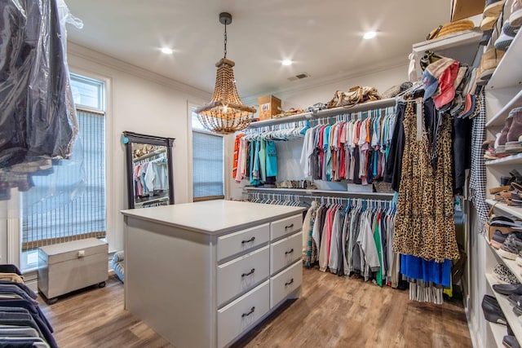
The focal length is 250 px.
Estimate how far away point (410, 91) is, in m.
2.117
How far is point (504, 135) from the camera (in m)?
1.238
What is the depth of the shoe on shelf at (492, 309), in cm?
133.9
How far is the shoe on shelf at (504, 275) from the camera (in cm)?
136.5
